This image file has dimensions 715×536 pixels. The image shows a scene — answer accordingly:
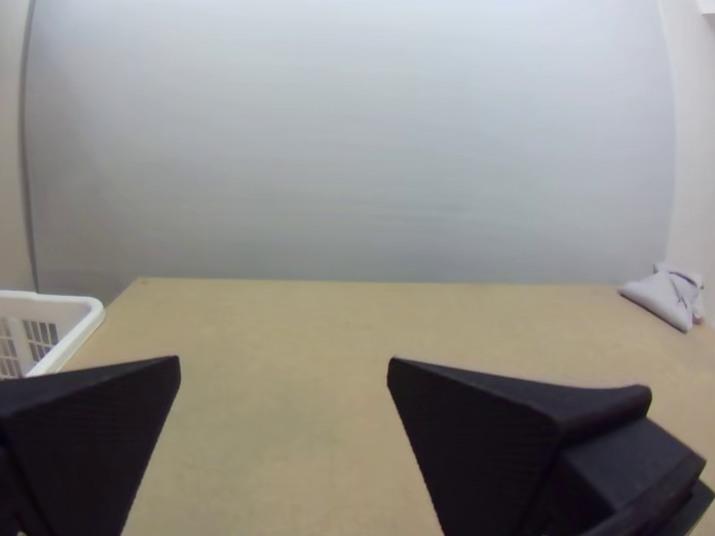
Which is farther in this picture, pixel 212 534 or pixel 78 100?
pixel 78 100

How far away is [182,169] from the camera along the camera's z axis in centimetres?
59.1

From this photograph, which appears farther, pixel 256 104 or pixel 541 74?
pixel 541 74

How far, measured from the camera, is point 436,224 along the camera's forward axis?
2.357 feet

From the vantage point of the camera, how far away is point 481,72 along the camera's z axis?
62.9 cm

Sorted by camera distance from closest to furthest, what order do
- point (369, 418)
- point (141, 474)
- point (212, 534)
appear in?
point (141, 474)
point (212, 534)
point (369, 418)

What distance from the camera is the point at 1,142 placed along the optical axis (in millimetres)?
462

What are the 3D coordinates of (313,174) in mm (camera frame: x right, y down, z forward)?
(-77, -175, 642)

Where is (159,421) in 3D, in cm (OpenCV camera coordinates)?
(-5.2, 4.2, 7.8)

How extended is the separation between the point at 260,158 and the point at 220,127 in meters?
0.096

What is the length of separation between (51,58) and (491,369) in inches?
37.19

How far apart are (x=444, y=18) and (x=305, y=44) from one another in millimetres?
294

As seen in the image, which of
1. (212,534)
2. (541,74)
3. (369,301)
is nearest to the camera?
(212,534)

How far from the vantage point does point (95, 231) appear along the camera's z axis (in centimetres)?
58.9

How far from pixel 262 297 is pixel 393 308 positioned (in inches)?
6.27

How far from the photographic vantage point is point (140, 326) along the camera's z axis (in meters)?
0.316

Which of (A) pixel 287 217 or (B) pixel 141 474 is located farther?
(A) pixel 287 217

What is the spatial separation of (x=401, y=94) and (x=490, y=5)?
0.331 m

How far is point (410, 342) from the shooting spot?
0.356 metres

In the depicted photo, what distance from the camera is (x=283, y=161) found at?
624 millimetres

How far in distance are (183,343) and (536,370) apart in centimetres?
35.7

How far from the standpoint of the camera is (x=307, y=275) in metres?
0.704

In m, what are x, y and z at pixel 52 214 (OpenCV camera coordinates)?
(-0.651, -0.127, 0.554)
